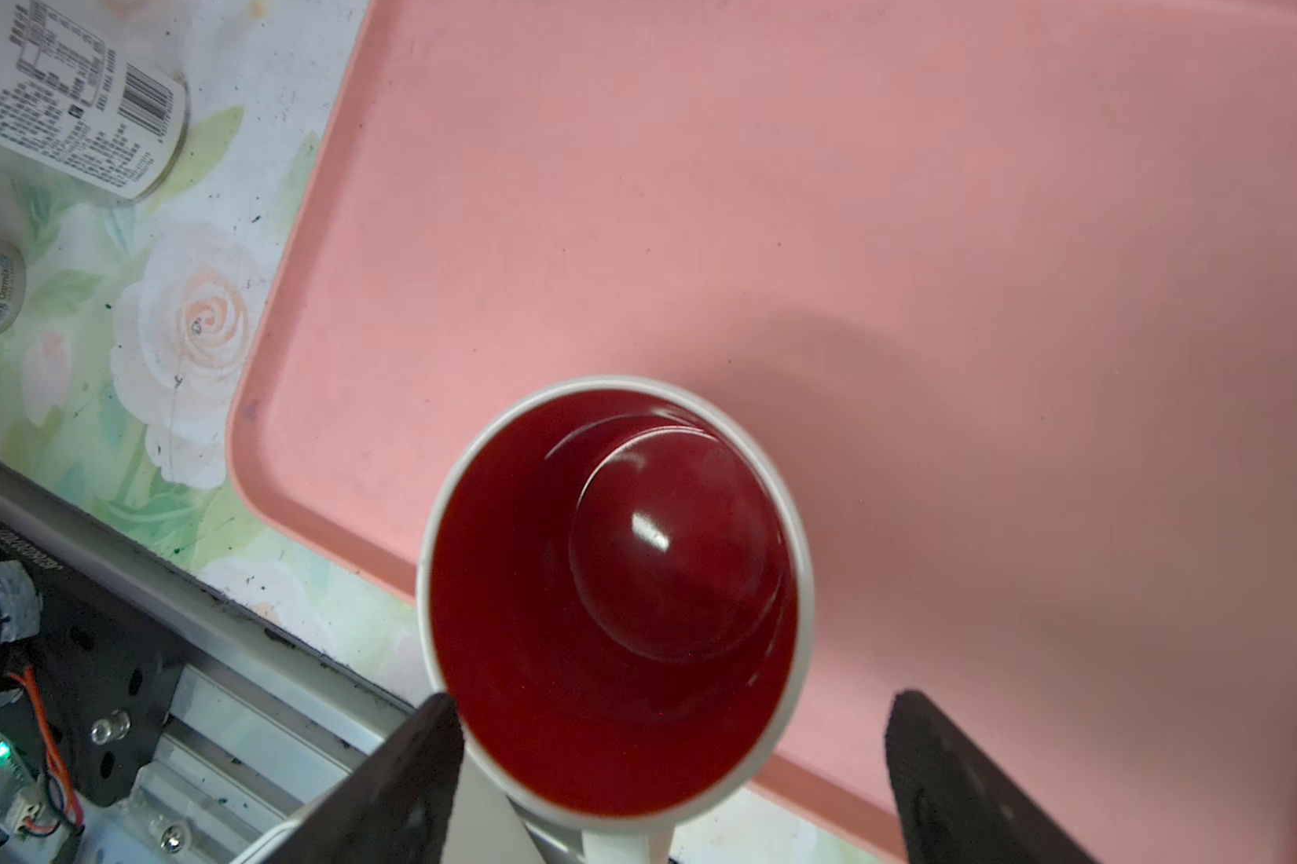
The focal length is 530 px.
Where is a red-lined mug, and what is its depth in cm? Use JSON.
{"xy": [644, 574], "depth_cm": 17.1}
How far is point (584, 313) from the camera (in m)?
0.197
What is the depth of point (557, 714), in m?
0.120
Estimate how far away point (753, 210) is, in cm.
18.7
